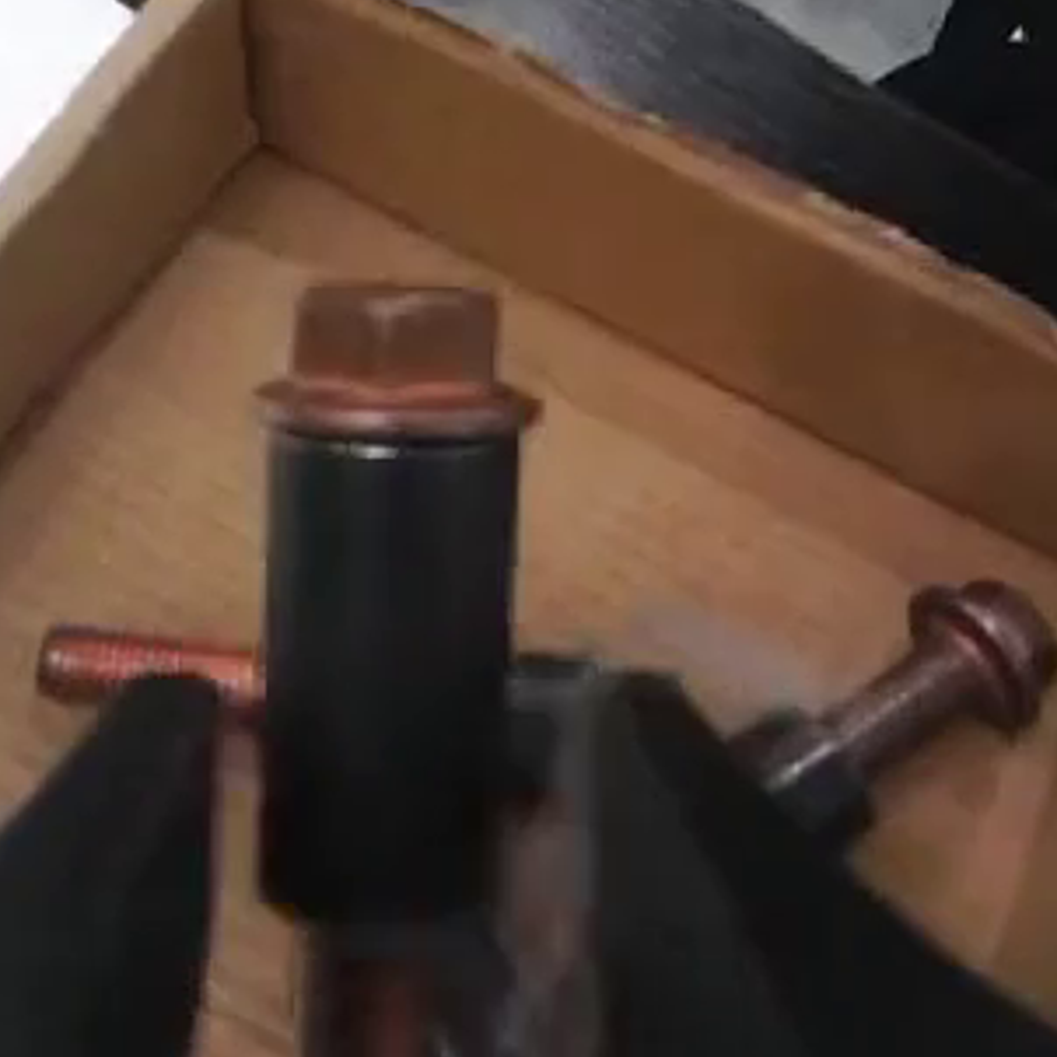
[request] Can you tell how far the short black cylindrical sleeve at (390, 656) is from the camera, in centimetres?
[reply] 11 centimetres
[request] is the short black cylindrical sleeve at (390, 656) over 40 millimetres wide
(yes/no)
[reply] no
